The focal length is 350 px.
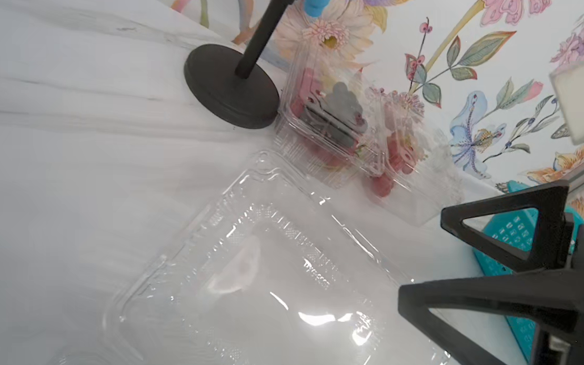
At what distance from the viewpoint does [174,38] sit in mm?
425

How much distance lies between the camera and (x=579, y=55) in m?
0.533

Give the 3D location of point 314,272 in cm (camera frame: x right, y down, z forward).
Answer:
(2.3, 7.9, 32.7)

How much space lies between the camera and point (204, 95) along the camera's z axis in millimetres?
378

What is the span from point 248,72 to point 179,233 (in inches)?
7.88

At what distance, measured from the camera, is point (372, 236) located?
1.330 feet

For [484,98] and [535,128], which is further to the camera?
[535,128]

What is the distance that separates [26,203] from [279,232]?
185mm

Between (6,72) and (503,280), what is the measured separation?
35.0 cm

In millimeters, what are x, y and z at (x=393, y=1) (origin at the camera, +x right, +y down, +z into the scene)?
(136, -224, 469)

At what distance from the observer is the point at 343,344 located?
0.296 metres

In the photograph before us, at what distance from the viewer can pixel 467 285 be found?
0.133 meters

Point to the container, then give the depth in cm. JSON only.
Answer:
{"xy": [264, 308], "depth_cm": 27.8}

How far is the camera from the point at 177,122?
1.148 ft

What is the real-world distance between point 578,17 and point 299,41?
1.352 ft

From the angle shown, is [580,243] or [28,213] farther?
[28,213]

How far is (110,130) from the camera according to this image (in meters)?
0.305
